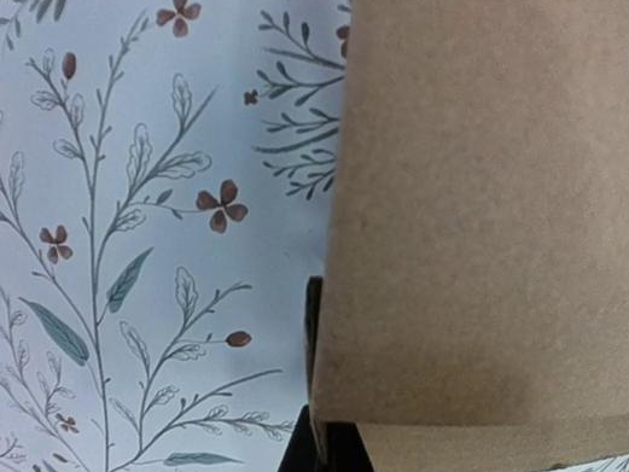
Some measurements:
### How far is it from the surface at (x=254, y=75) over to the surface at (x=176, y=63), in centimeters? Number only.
2.2

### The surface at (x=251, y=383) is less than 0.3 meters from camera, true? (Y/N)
Y

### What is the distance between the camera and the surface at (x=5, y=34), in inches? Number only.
3.9

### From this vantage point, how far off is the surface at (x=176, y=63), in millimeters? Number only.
100

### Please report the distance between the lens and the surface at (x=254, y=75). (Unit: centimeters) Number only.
10.0

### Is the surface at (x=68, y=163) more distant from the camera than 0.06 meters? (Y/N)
Y

